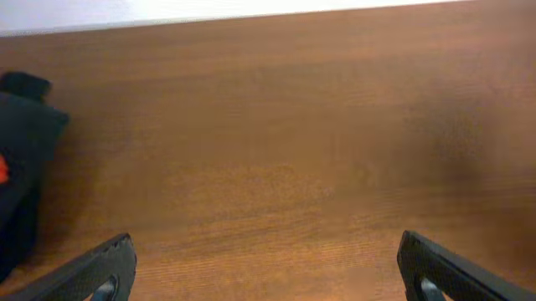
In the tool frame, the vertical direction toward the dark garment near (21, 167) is down.
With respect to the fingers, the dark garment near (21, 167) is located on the left.
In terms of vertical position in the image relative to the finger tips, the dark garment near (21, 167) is further up.
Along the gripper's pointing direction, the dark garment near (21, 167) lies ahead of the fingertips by 15 cm.
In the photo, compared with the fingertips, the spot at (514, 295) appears lower.
